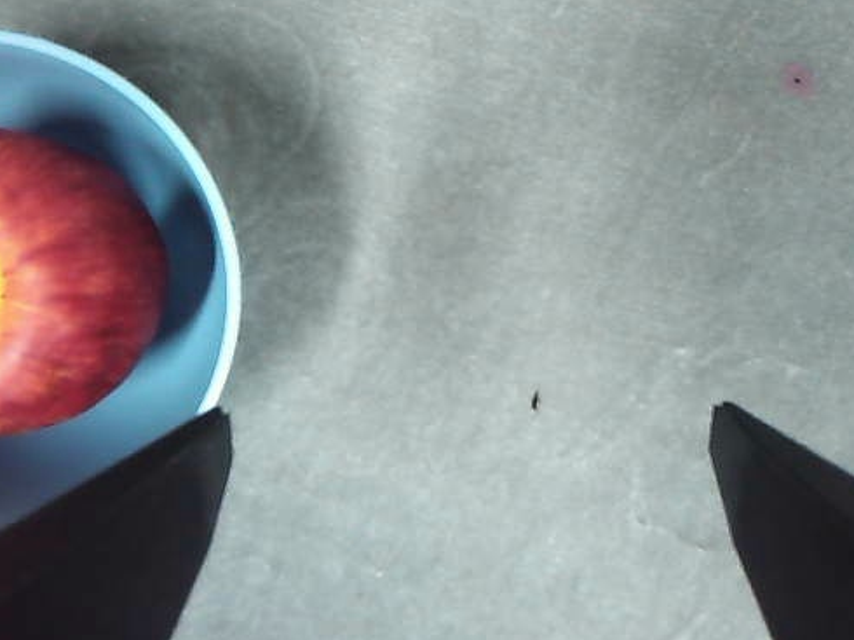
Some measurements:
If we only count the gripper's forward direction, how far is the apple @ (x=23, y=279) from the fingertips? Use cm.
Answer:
4.8 centimeters.
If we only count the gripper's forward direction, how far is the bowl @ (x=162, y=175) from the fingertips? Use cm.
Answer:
11.1 centimeters.
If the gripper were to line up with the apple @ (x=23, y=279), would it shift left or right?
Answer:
Left.
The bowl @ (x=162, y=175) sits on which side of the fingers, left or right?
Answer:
Left.
